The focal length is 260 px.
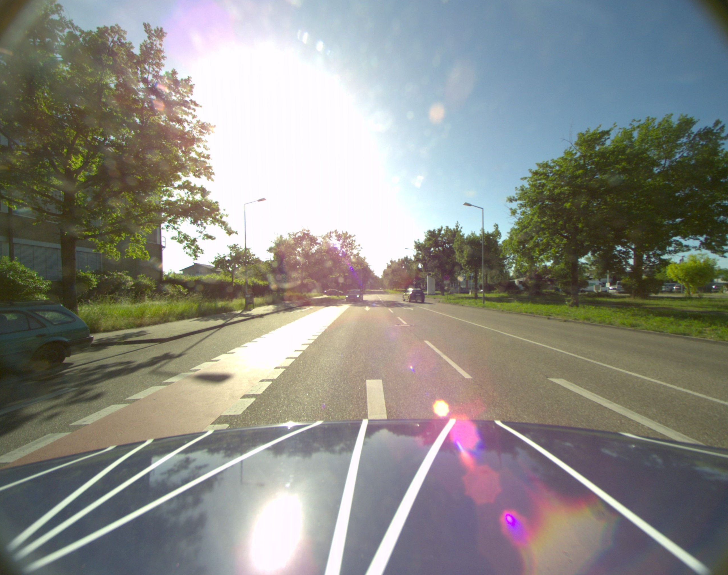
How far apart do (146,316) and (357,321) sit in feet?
32.2

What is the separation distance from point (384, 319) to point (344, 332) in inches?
156

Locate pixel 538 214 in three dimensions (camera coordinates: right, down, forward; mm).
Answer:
(9156, -3819, 13545)

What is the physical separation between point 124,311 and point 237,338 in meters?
7.87

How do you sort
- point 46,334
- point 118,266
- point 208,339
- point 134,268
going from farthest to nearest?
point 134,268 → point 118,266 → point 208,339 → point 46,334

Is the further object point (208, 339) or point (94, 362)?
point (208, 339)

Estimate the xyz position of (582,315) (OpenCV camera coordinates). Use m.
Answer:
(11.01, 1.41, 12.87)

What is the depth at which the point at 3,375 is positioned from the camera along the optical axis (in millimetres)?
4822

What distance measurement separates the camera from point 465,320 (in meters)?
13.2

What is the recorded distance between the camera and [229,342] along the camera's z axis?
8665 mm

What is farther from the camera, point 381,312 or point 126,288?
point 126,288

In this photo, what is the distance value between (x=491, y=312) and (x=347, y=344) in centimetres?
1346

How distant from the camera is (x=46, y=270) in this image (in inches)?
647

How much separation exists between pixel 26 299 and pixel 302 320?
11.0 metres

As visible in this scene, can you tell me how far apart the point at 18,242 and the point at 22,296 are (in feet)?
26.7

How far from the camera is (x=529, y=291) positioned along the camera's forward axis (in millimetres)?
31965

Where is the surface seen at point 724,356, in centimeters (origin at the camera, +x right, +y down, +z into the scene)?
(906, 174, 639)

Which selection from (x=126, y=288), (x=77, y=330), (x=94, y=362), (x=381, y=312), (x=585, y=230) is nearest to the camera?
(x=77, y=330)

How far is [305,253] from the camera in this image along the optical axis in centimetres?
4934

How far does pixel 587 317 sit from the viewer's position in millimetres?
11638

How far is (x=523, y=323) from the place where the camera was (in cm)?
1247

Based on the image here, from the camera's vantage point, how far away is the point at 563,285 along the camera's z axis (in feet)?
90.2

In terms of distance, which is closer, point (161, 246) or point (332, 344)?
point (332, 344)
